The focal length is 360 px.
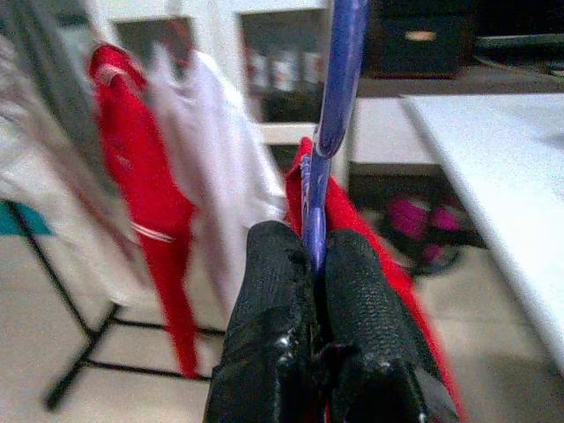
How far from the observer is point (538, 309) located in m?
0.222

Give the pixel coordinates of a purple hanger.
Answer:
(332, 105)

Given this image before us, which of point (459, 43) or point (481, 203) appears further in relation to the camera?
point (459, 43)

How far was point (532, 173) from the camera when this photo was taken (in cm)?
35.3

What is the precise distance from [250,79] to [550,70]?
82.3 cm

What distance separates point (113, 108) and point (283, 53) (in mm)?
612

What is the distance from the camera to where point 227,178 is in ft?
1.733

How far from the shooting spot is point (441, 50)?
945 millimetres

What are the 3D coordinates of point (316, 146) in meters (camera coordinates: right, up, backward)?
(0.007, 0.013, -0.074)

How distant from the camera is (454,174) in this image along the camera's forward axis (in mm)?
368

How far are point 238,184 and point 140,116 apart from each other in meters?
0.161

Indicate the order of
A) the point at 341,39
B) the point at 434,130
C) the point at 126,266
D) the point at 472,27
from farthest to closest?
the point at 472,27, the point at 126,266, the point at 434,130, the point at 341,39

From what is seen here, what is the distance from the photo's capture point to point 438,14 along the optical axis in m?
0.899

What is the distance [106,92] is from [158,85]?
0.297 feet

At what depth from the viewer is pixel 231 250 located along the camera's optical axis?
0.625m

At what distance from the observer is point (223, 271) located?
2.302ft

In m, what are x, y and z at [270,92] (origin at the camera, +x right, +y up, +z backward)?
(-0.036, 0.346, -1.070)

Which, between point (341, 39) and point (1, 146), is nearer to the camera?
point (341, 39)
